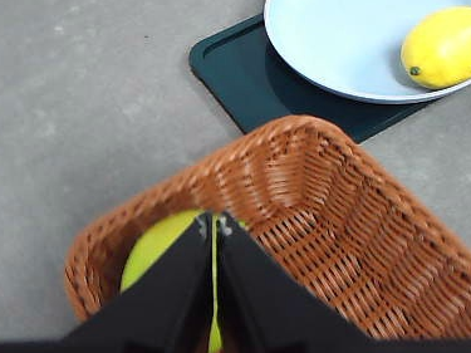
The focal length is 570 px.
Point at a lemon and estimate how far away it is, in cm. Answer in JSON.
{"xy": [449, 47], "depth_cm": 42.5}
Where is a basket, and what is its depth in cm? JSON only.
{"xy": [318, 202], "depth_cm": 39.9}
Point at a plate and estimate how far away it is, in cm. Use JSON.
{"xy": [343, 8], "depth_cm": 54.2}
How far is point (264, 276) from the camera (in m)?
0.098
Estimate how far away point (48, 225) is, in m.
0.431
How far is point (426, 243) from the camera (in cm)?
32.9
